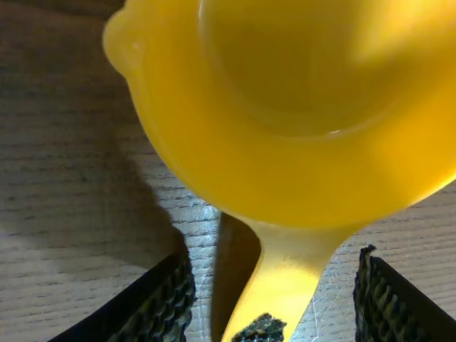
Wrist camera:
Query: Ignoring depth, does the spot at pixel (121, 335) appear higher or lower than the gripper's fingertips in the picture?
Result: The spot at pixel (121, 335) is lower in the picture.
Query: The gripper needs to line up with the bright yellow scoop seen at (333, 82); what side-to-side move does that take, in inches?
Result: That's 0.5 in to the right.
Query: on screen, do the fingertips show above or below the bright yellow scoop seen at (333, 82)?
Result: In the shot, the fingertips are below the bright yellow scoop seen at (333, 82).
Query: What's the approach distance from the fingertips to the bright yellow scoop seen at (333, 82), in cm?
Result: That'd be 0.6 cm.
